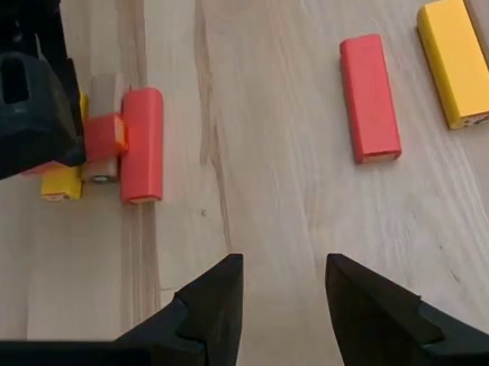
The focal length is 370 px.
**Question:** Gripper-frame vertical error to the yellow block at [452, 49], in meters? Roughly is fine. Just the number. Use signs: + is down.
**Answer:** -0.07

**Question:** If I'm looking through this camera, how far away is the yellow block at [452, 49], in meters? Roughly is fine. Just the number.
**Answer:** 0.20

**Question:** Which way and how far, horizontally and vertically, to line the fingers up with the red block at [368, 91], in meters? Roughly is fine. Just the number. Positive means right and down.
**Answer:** [+0.05, -0.04]

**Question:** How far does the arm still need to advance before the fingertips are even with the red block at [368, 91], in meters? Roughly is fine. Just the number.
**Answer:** 0.12

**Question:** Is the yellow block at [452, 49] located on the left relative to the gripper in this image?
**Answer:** No

